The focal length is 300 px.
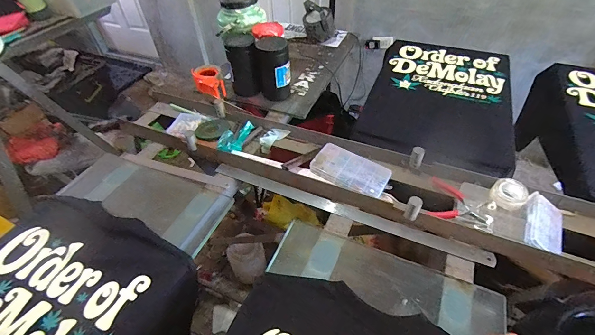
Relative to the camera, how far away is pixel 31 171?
1.783 m

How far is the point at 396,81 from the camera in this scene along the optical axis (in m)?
1.030

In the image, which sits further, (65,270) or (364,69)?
(364,69)

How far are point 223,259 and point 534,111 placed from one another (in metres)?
1.466

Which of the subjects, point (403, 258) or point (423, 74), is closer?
point (403, 258)

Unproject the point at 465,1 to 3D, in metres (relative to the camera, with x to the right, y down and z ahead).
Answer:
(0.912, -0.900, 1.645)

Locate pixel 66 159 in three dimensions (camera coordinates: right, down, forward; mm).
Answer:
(-1434, -49, 1883)

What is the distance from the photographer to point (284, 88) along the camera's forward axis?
3.221ft

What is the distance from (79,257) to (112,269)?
8.3 cm

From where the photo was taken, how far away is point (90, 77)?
7.885ft

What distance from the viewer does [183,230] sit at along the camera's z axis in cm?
66.2

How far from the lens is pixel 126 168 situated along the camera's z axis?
0.790m

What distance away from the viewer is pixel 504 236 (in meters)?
0.595

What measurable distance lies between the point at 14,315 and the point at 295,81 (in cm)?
90.1

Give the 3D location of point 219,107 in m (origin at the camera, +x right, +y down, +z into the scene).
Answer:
(-0.234, -0.178, 0.908)

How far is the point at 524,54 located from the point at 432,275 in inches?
68.20

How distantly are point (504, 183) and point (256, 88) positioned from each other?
730 mm

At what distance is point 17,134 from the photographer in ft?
6.273

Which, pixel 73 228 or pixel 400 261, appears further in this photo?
pixel 73 228

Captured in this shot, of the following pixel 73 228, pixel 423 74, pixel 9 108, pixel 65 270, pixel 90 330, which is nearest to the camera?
pixel 90 330

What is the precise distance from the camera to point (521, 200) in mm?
616

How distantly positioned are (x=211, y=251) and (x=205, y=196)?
913mm

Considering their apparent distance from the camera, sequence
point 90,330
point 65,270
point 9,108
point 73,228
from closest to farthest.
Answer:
point 90,330 → point 65,270 → point 73,228 → point 9,108
